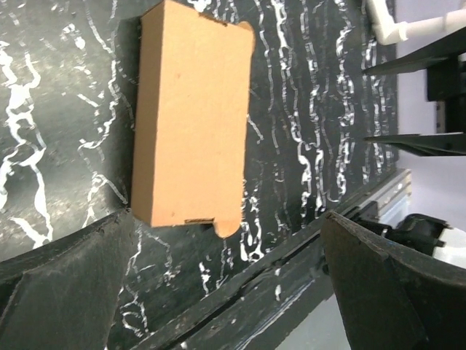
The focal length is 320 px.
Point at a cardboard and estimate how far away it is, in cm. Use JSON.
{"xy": [197, 49], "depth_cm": 26.4}
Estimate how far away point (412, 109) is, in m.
0.705
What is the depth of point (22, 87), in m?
0.227
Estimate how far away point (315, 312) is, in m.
0.545
